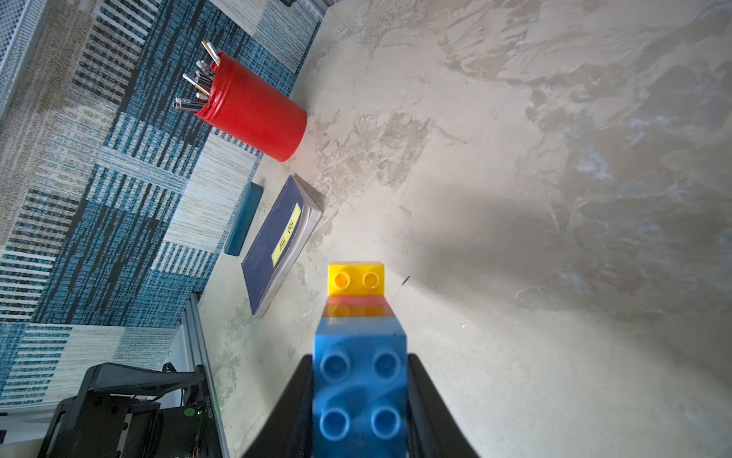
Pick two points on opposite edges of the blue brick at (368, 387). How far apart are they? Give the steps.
True span ≈ 2.8 cm
Edges: (313, 387), (406, 387)
Span in the image = 406 - 313 = 93 px
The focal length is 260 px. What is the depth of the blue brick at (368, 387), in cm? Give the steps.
Distance from the camera = focal length · true span / span in the image = 260 · 2.8 / 93 = 7.8 cm
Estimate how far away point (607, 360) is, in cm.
14.3
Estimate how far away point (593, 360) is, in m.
0.15
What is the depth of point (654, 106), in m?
0.16
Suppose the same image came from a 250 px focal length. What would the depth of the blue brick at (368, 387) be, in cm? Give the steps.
Distance from the camera = focal length · true span / span in the image = 250 · 2.8 / 93 = 7.5 cm
